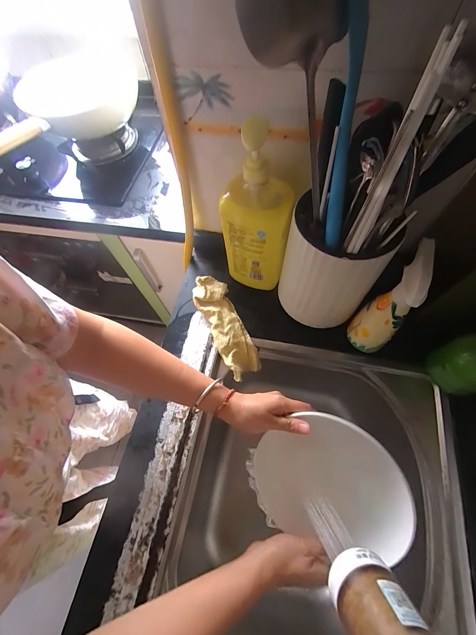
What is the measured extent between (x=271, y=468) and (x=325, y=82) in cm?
53.3

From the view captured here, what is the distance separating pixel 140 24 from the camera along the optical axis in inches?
11.79

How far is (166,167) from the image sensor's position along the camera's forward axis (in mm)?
1089

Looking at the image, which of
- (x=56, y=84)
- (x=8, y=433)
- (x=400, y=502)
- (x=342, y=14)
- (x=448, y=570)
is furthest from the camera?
(x=56, y=84)

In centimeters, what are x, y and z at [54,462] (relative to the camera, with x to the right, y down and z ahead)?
(-18.7, 14.7, 26.8)

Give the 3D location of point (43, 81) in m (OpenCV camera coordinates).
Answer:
(-0.678, -0.822, 0.921)

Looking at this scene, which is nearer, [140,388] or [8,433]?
[8,433]

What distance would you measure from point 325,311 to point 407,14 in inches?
13.37

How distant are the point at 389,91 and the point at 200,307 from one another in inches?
16.08

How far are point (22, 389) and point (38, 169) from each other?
800 mm

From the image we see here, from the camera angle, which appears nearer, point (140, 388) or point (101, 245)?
point (140, 388)

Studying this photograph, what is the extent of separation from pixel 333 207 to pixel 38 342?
0.363 meters

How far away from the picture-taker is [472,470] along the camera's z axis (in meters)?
0.385

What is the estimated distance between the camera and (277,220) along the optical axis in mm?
380

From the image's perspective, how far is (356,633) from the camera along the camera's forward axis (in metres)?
0.182

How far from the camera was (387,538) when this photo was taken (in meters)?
0.292

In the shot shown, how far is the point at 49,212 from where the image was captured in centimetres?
70.6

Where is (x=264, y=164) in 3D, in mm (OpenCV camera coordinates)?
(33, -192, 330)

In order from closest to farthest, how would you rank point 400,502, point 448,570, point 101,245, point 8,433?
1. point 8,433
2. point 400,502
3. point 448,570
4. point 101,245

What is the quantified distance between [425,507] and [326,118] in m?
0.543

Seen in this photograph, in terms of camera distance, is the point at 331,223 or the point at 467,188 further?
the point at 467,188

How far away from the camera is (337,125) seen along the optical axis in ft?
0.873

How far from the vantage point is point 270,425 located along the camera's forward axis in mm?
353
